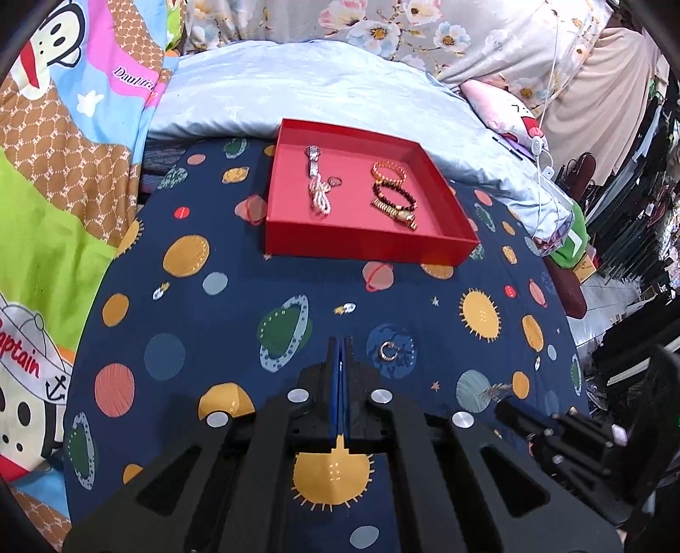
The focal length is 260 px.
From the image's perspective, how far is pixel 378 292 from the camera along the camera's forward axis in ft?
0.863

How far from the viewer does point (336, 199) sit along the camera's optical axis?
33.1cm

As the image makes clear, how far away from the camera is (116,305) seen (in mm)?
182

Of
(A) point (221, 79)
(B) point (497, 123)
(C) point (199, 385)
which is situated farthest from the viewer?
(B) point (497, 123)

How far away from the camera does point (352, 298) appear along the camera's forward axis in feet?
0.828

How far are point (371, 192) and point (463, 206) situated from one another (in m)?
0.181

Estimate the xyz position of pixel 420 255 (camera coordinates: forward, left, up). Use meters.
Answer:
(0.286, -0.091, 0.023)

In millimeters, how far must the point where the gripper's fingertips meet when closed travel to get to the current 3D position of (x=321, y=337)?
96

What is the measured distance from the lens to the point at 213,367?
0.604 feet

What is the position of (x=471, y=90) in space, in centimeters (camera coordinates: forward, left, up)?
(83.3, -58.2, 82.3)

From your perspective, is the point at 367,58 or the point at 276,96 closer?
the point at 276,96

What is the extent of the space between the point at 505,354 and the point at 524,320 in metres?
0.079

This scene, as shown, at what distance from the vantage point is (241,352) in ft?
0.649

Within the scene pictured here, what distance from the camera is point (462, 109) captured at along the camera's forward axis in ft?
2.699

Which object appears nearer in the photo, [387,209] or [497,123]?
[387,209]

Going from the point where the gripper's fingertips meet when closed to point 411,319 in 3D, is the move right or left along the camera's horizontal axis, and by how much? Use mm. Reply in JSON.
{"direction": "right", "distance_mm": 72}

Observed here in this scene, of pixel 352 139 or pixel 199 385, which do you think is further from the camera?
pixel 352 139

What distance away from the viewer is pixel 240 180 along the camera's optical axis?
1.030 ft

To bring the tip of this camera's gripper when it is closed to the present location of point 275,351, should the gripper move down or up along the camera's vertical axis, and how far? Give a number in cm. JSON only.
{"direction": "down", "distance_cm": 2.7}

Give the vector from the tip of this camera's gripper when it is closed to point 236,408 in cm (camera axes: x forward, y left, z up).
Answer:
(4.1, 7.9, -6.6)

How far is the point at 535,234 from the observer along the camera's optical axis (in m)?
0.560

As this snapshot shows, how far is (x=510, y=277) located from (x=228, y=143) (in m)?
0.497

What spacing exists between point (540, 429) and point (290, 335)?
0.695 feet

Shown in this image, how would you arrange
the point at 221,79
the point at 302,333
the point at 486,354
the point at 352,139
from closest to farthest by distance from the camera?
1. the point at 302,333
2. the point at 486,354
3. the point at 352,139
4. the point at 221,79

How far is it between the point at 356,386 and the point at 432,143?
51.5 cm

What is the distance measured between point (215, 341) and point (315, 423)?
0.159 m

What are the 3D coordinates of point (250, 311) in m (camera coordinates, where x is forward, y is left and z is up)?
(0.220, 0.079, -0.030)
